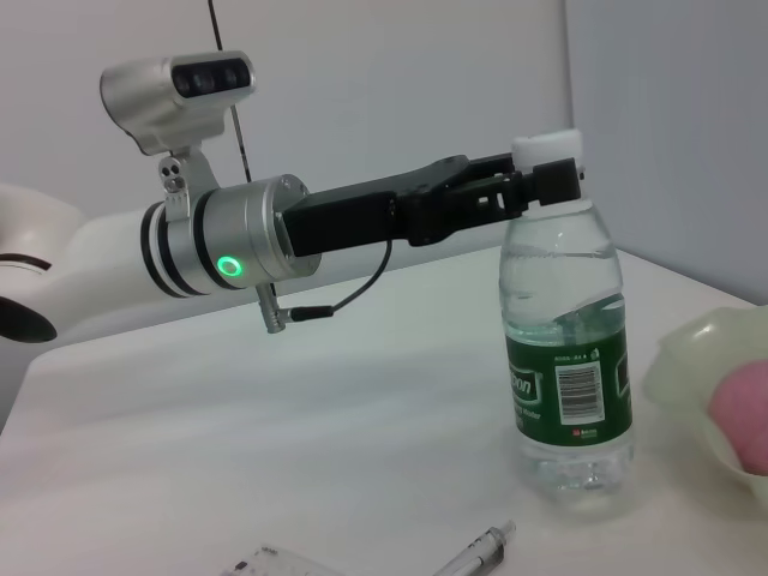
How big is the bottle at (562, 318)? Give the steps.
Actual size ≈ 15.4 cm
Edges: (554, 204), (577, 501)
Size in pixels = √((577 − 554)² + (501 − 204)²) = 298 px
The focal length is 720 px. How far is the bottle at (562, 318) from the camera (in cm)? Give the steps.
Depth = focal length × actual size / size in pixels = 720 × 15.4 / 298 = 37.2 cm
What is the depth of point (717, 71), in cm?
58.7
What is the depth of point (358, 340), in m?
0.637
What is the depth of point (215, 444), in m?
0.502
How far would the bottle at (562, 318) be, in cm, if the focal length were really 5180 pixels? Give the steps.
Depth = focal length × actual size / size in pixels = 5180 × 15.4 / 298 = 267.7 cm
